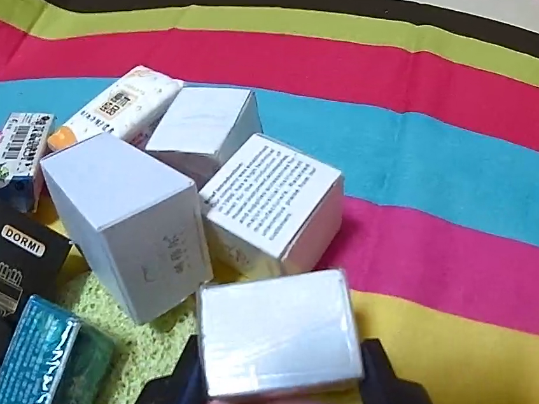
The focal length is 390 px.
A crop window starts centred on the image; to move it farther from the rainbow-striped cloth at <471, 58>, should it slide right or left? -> left
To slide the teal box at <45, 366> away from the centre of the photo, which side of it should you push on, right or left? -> right
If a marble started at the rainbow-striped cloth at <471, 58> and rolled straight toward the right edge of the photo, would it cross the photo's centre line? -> no
